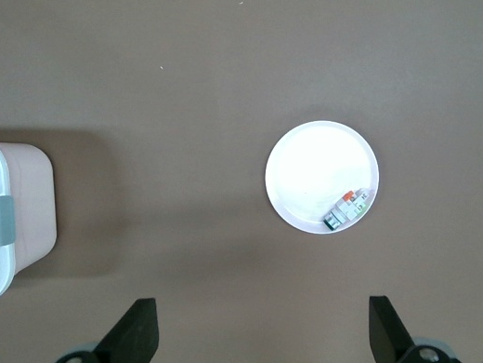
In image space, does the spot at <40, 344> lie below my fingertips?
Yes.
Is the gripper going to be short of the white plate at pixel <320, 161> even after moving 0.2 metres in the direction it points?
Yes.
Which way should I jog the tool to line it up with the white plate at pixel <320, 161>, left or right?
Right.
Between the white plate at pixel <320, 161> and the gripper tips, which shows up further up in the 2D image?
The white plate at pixel <320, 161>.
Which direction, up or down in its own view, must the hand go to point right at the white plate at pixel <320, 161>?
Up.
